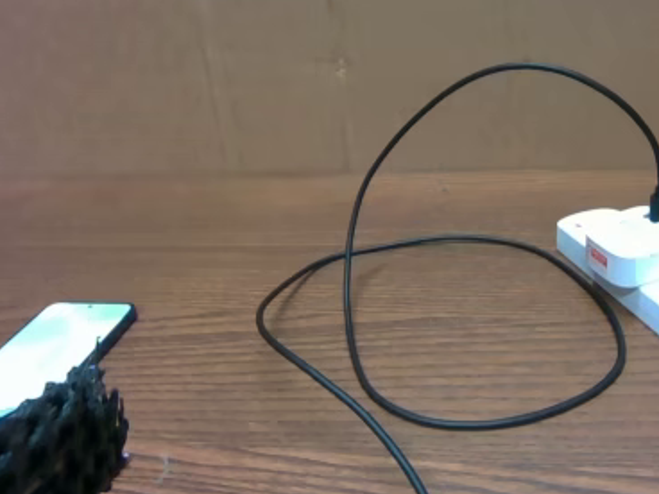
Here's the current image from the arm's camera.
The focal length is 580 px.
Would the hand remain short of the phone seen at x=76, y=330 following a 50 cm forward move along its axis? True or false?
false
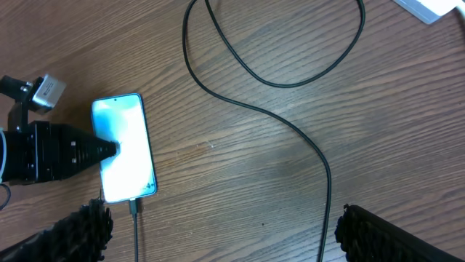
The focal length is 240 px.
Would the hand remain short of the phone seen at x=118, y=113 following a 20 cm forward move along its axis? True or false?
true
